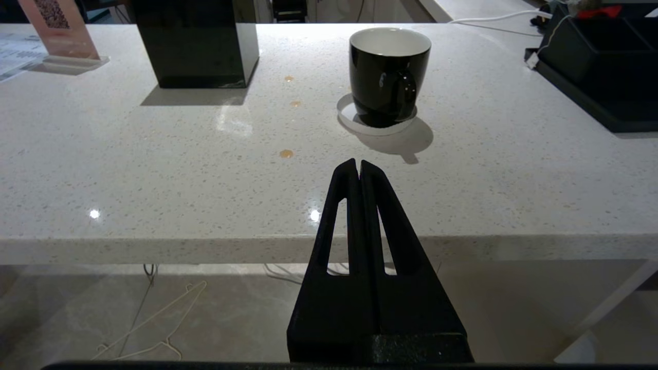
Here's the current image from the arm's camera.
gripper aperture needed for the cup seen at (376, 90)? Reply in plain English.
About 8.1 cm, judging by the image.
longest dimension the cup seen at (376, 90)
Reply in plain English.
It comes to about 12.1 cm.
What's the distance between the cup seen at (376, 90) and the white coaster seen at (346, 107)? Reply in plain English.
Around 7.1 cm, point to point.
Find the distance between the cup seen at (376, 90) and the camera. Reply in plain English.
Close to 36.9 cm.
